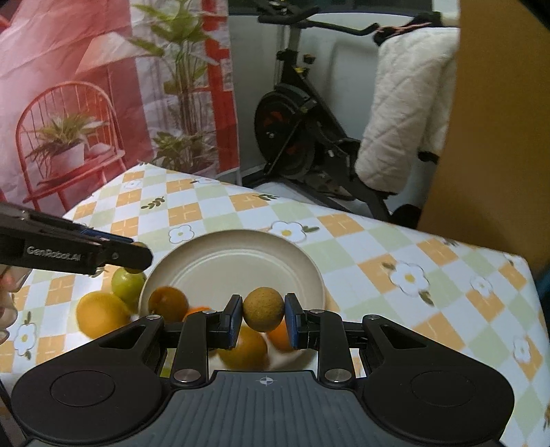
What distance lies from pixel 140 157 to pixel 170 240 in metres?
0.727

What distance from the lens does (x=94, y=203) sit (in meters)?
0.471

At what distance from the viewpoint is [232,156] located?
1.154 m

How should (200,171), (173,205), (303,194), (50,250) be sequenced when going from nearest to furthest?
(50,250)
(173,205)
(200,171)
(303,194)

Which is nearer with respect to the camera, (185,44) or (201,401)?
(201,401)

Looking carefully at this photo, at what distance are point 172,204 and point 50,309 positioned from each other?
0.926 ft

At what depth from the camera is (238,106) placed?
51.30 inches

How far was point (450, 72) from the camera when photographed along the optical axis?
0.395 metres

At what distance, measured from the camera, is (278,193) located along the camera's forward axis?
4.539 feet

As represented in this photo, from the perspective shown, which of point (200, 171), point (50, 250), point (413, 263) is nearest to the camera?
point (50, 250)

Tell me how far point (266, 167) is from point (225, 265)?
3.934 feet

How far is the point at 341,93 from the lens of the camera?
1.129 meters

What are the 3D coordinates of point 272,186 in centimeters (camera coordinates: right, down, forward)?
(4.9, -30.0, 142.6)

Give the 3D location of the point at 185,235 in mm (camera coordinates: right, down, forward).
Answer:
(-117, -7, 374)

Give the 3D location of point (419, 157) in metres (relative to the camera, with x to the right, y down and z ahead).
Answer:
(0.442, -0.234, 0.606)

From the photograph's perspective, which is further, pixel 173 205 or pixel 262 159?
pixel 262 159

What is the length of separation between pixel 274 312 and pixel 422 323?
212 mm

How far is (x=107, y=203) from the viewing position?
18.20 inches

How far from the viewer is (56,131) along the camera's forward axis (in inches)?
24.45

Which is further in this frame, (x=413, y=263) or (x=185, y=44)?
(x=185, y=44)

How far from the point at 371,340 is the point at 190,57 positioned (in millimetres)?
1069

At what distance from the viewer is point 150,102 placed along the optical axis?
2.637 ft

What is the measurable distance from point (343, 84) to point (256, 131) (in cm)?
55.7
